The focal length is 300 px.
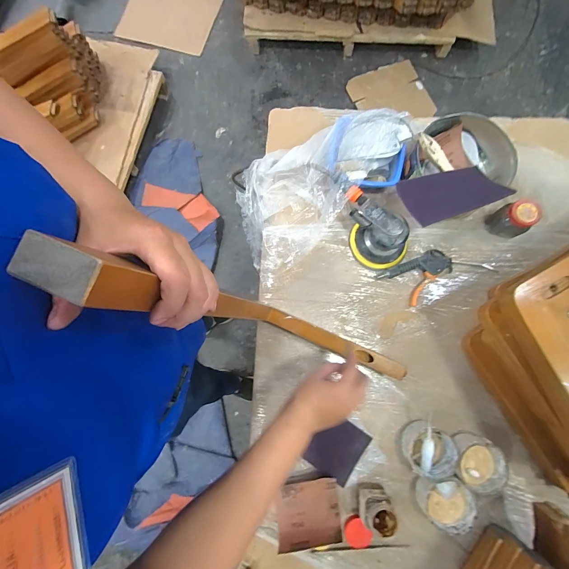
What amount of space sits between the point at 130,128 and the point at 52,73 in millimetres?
333

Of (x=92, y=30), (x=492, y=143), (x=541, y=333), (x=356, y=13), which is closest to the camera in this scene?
(x=541, y=333)

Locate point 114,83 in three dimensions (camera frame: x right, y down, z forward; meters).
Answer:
(-0.827, -0.979, 1.445)

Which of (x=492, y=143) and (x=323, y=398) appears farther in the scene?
(x=492, y=143)

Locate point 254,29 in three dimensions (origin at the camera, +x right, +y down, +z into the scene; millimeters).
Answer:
(-149, -1267, 1469)

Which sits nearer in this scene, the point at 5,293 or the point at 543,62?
the point at 5,293

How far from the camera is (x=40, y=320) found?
0.181m

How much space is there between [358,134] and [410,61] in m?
1.369

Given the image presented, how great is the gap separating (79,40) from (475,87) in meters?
1.880

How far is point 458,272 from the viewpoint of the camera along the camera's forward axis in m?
0.606

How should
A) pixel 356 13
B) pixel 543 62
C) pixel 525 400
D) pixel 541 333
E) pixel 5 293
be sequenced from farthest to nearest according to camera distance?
pixel 543 62, pixel 356 13, pixel 525 400, pixel 541 333, pixel 5 293

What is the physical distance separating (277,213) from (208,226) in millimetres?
817

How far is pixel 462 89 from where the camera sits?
1.473 m

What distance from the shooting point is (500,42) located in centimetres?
152.6

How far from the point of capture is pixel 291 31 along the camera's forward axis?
1.441 metres

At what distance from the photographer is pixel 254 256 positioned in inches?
24.58

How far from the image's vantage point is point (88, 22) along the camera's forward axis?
5.523 feet

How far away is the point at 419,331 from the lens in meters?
0.587

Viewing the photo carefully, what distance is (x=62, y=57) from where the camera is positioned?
48.27 inches

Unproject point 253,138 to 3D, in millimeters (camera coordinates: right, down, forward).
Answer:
(-153, -714, 1447)

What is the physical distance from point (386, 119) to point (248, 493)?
65.2 cm

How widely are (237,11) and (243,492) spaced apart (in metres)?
2.070

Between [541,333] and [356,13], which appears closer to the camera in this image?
[541,333]
